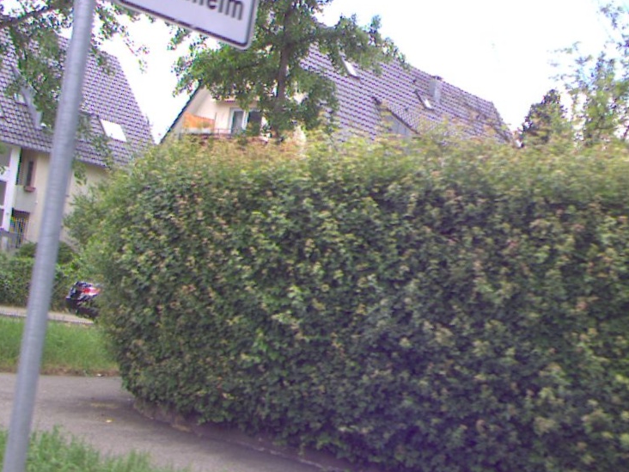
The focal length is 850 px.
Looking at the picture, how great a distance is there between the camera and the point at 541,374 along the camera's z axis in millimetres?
5553

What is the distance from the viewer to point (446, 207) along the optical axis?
629cm

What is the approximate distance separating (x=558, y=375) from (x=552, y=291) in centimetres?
58

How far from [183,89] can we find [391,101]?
14.0m

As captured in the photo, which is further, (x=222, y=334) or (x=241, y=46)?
(x=222, y=334)

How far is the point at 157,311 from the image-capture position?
823cm

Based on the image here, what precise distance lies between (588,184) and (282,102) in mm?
11199

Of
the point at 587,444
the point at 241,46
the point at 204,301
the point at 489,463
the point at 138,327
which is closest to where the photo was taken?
the point at 241,46

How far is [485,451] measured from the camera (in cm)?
586

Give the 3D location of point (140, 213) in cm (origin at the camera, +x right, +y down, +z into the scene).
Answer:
(-166, -19, 858)

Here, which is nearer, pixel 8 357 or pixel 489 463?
pixel 489 463

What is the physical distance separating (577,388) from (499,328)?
0.65m

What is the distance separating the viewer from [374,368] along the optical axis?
634 centimetres

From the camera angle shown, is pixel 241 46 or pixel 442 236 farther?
pixel 442 236

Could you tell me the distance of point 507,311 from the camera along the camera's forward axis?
227 inches

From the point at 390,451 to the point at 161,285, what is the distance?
2820 mm

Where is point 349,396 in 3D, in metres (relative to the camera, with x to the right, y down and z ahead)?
(0.28, 1.20, 6.53)

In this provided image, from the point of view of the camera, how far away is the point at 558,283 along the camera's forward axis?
545 centimetres

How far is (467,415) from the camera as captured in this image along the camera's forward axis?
5.89 metres

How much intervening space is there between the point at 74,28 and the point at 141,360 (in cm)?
566

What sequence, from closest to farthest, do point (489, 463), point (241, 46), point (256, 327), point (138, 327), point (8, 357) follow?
point (241, 46) < point (489, 463) < point (256, 327) < point (138, 327) < point (8, 357)

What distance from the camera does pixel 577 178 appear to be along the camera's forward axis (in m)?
5.90

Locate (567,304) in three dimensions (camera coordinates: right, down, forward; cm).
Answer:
(171, 44, 556)
